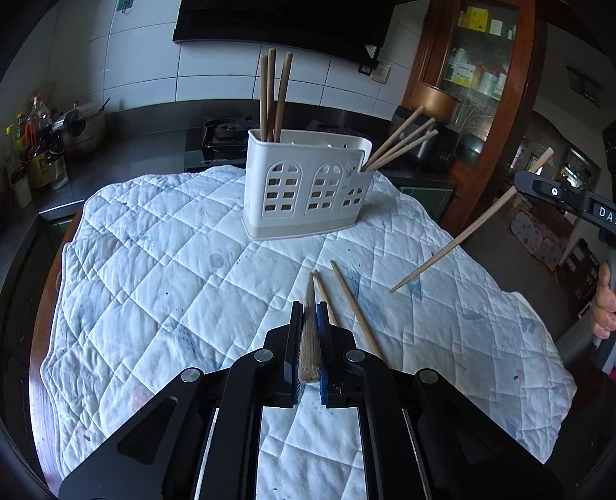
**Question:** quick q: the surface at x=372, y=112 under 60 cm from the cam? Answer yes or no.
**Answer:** No

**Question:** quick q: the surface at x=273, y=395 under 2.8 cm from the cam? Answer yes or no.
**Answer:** No

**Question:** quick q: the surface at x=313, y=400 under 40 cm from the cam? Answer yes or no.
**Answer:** Yes

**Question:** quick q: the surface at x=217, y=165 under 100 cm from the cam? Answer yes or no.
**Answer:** Yes

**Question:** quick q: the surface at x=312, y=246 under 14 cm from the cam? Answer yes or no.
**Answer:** No

